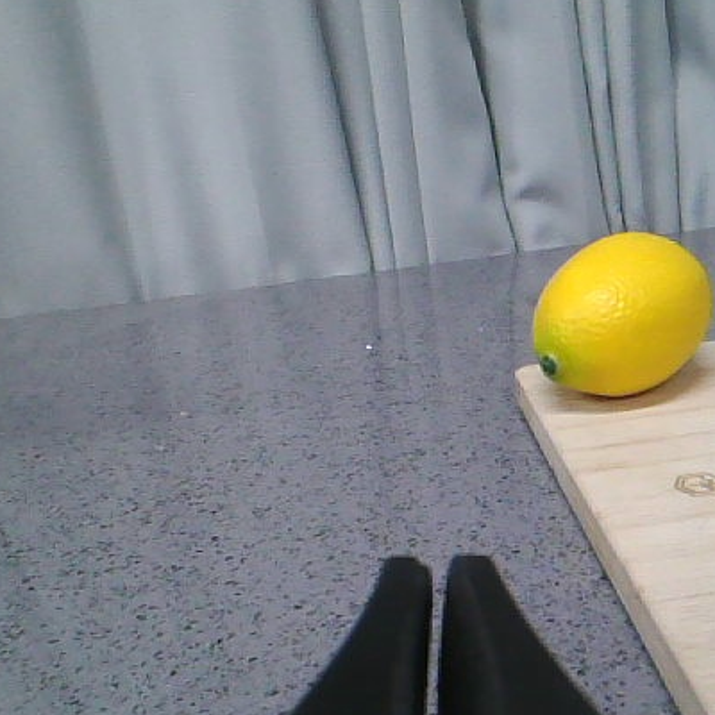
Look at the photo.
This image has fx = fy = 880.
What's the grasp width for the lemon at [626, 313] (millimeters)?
around 75 millimeters
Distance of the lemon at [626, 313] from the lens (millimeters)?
around 349 millimeters
